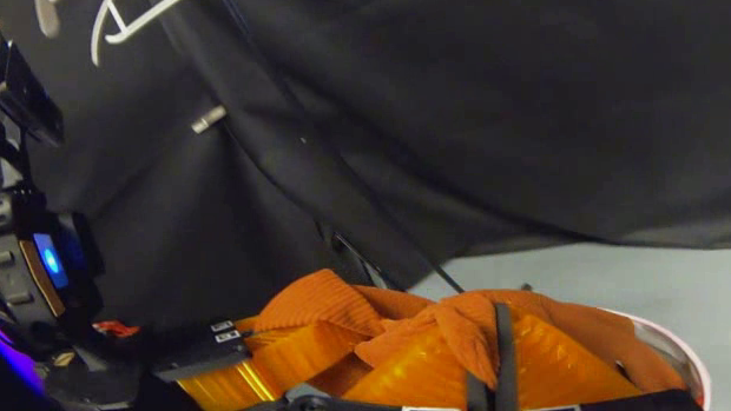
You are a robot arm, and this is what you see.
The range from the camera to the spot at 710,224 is 25.1 inches.
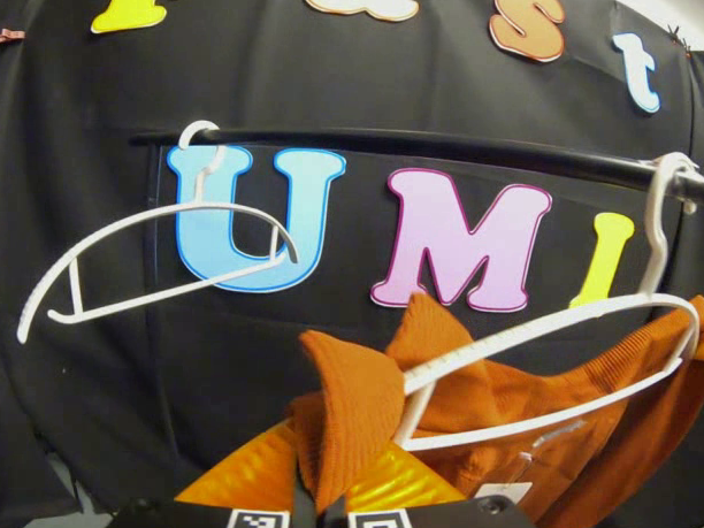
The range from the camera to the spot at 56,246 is 22.8 inches.
